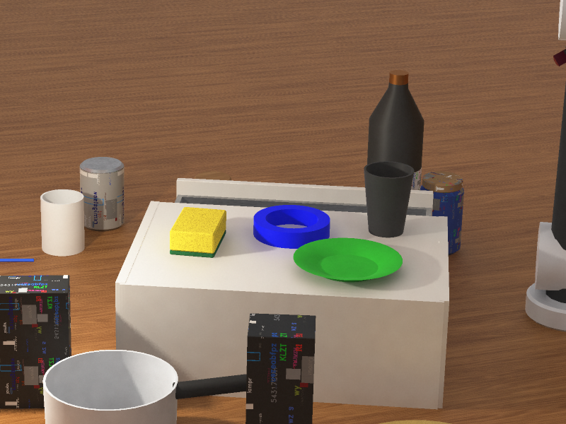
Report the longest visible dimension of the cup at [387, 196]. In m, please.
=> 0.11 metres
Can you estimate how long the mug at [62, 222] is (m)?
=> 0.11 metres
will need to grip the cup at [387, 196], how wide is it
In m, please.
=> 0.06 metres
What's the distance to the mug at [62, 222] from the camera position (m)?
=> 2.74 metres
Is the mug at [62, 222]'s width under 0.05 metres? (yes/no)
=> No
